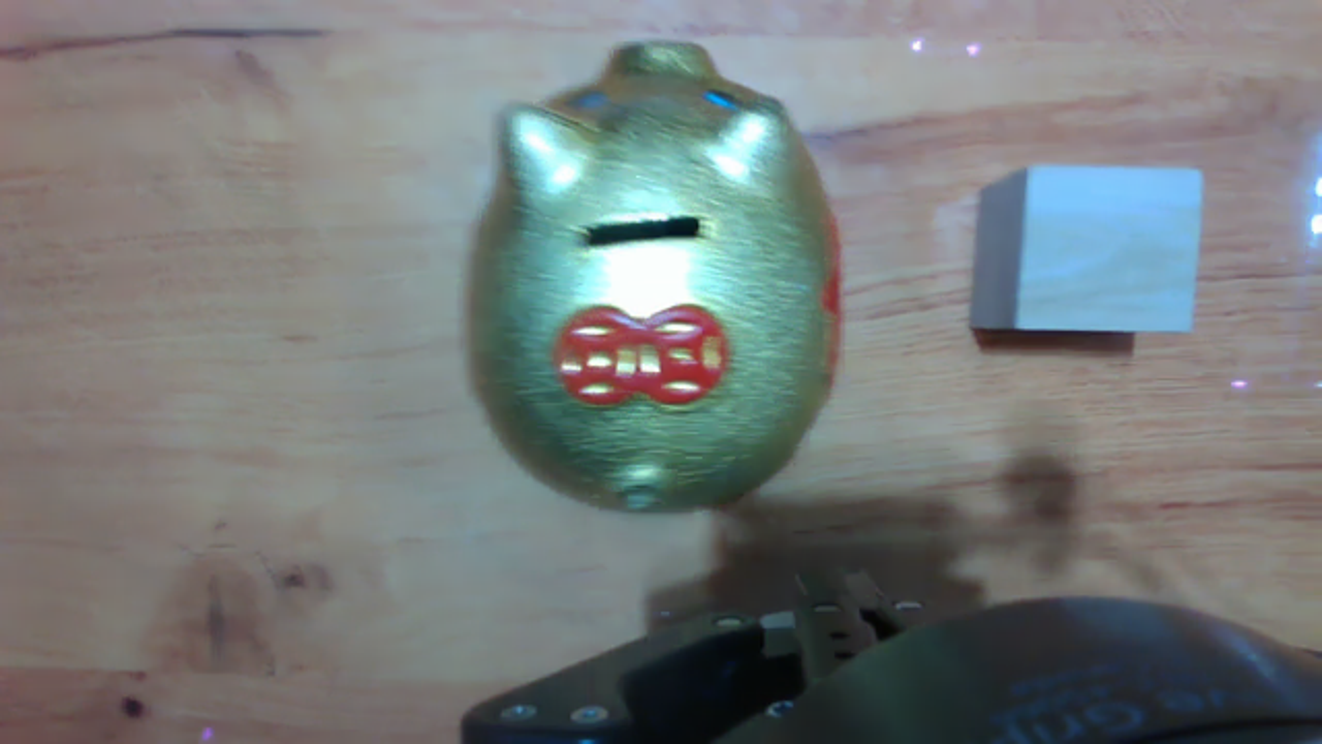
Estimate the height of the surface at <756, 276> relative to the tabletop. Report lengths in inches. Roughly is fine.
About 4 in
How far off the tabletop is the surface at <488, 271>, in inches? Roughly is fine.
About 4 in
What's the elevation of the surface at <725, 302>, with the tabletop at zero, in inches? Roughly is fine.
About 5 in
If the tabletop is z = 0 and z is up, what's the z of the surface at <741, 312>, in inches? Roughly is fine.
About 5 in
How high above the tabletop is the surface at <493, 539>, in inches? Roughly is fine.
About 0 in
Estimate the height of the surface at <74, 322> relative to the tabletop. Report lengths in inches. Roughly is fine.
About 0 in
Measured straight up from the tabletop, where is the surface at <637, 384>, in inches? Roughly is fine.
About 5 in
